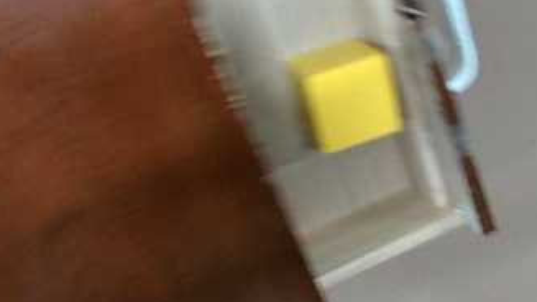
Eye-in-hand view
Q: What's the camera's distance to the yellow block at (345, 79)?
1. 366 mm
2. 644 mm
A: 1.
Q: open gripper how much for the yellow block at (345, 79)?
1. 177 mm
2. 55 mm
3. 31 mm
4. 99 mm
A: 2.
